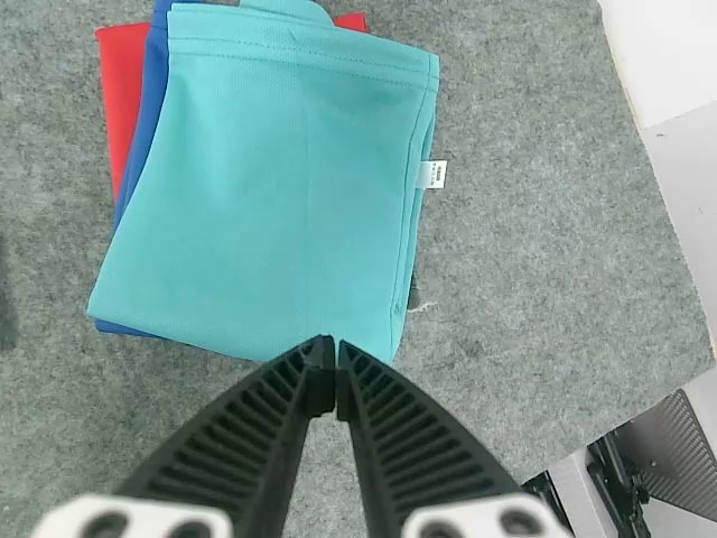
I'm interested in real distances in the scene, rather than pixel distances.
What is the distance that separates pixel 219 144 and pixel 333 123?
5.5 centimetres

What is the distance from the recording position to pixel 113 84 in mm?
266

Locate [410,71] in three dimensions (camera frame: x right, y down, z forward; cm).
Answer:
(1.9, -9.3, 23.8)

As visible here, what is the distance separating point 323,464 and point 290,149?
19.2 cm

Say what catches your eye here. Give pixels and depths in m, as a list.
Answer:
- teal shirt (279,178): 0.240 m

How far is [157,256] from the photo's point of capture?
234 mm

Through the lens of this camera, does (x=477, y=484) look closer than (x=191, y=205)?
Yes

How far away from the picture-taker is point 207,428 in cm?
9.2

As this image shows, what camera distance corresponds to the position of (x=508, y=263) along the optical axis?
35.9 cm

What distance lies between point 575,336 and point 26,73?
0.385 m

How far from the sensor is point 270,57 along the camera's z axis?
0.234 metres

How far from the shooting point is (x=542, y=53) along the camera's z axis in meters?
0.372

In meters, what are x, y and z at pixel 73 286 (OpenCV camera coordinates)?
(-0.162, 0.009, 0.277)

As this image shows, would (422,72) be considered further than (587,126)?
No

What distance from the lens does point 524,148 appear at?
366mm

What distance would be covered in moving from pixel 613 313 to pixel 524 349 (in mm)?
81

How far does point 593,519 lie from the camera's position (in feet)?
3.578

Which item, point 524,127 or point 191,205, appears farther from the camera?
point 524,127
